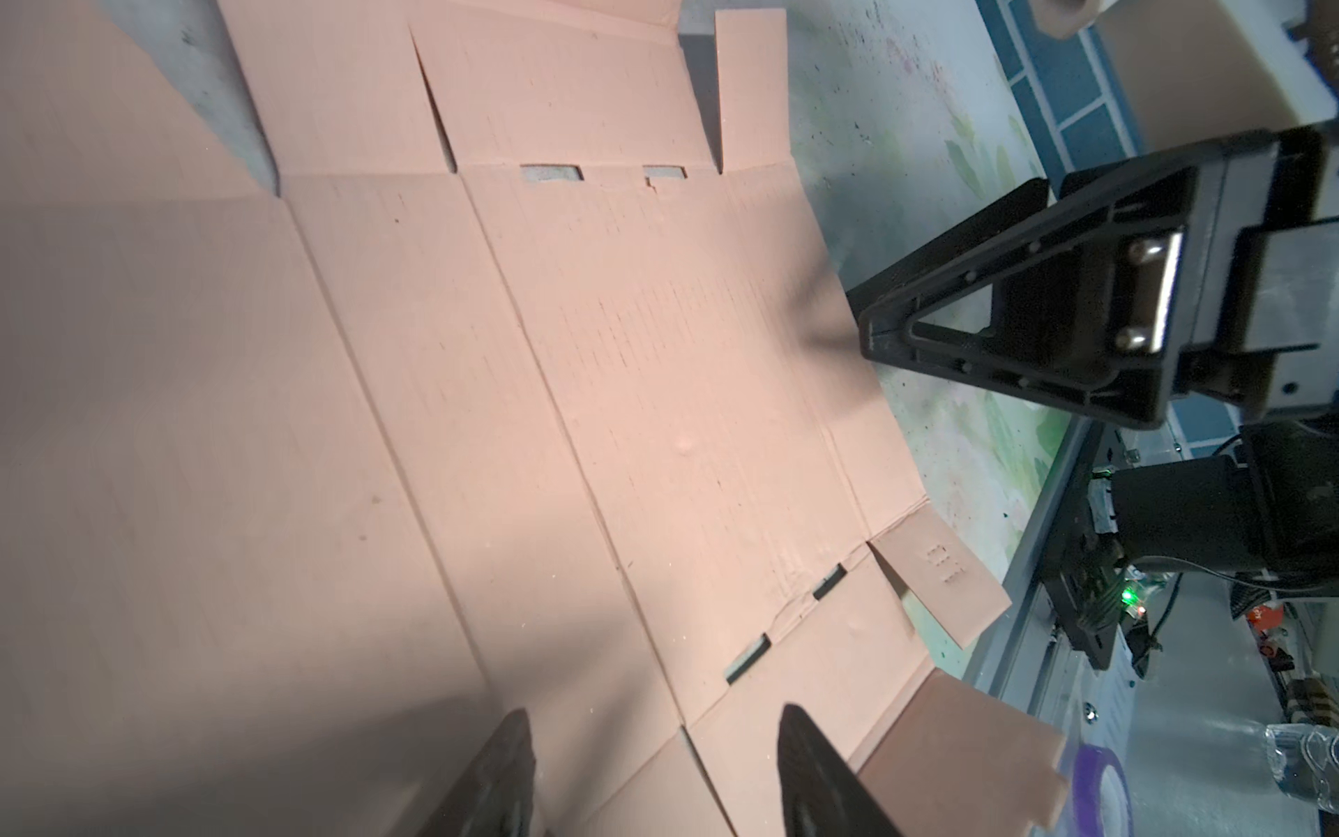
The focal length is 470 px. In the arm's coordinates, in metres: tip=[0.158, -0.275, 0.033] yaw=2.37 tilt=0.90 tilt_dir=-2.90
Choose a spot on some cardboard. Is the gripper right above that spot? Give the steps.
Cardboard: at (653, 364)
Going straight down, the gripper lands at: (589, 706)
Gap right in the image ≈ 0.018 m
Gap up in the image ≈ 0.087 m
Image right, in the arm's axes = (cos(yaw), sin(yaw)) = (cos(2.37), sin(2.37)) = (-0.717, 0.697)
Image up, in the arm's axes = (-sin(yaw), cos(yaw)) = (-0.697, -0.717)
Move = gap right × image right + gap up × image up = 0.018 × (-0.717, 0.697) + 0.087 × (-0.697, -0.717) = (-0.074, -0.050) m
Goal = tip + move = (0.158, -0.275) + (-0.074, -0.050) = (0.084, -0.325) m
Distance to move = √((-0.074)² + (-0.050)²) = 0.089 m
Lined up (within 0.02 m)? 0.089 ≥ 0.02, so no
